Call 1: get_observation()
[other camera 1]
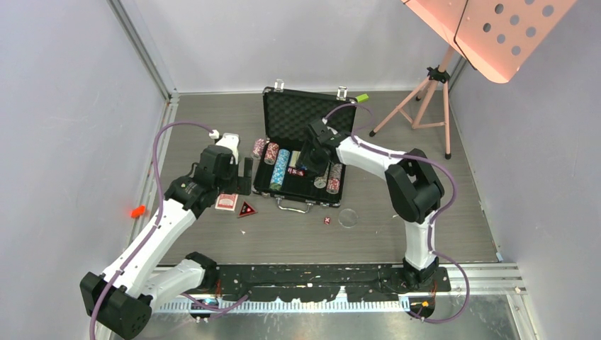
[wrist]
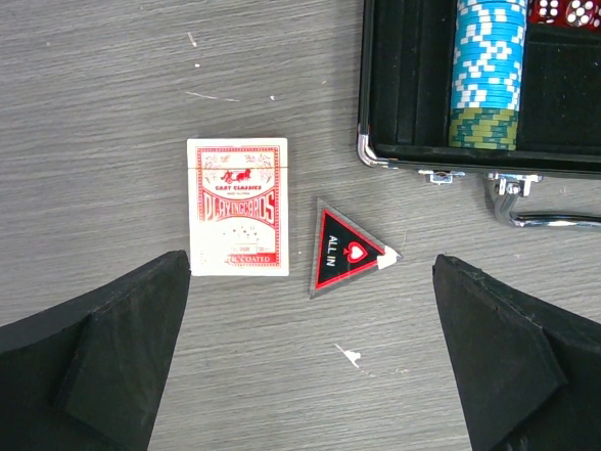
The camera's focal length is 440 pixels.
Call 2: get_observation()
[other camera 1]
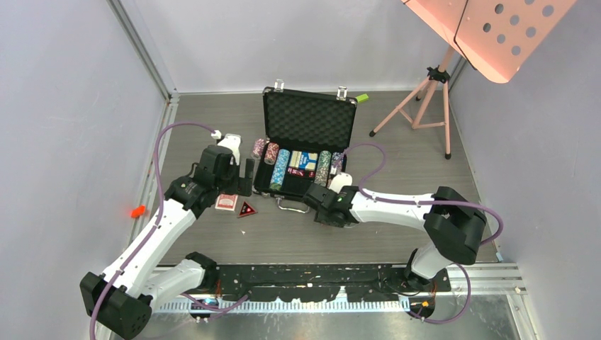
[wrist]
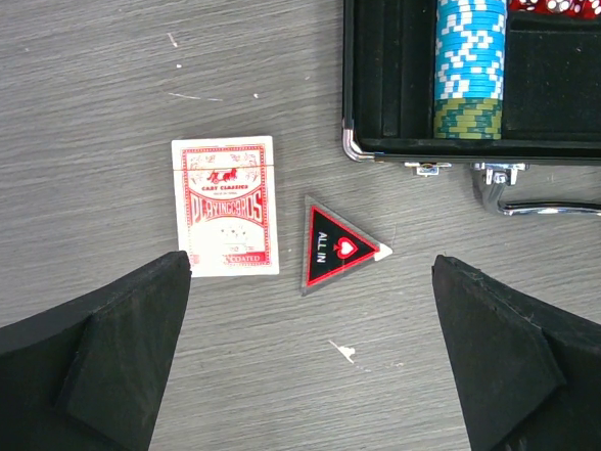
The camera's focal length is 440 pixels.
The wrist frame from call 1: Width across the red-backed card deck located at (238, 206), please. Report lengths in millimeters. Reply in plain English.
65 millimetres or so.

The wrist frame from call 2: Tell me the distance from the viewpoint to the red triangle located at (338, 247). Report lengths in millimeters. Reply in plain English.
300 millimetres, roughly.

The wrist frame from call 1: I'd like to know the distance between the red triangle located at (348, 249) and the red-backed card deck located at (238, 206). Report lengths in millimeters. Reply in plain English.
Roughly 79 millimetres.

